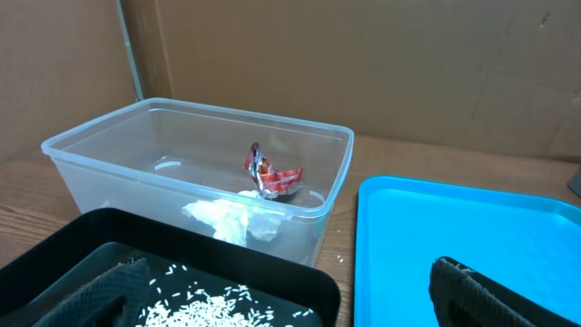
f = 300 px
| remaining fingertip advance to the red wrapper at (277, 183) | 22.9 centimeters |
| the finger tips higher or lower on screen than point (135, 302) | Higher |
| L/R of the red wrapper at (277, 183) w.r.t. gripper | Left |
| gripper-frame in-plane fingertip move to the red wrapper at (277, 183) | Left by 1.6 centimeters and down by 9.9 centimeters |
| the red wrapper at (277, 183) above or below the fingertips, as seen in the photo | Above |
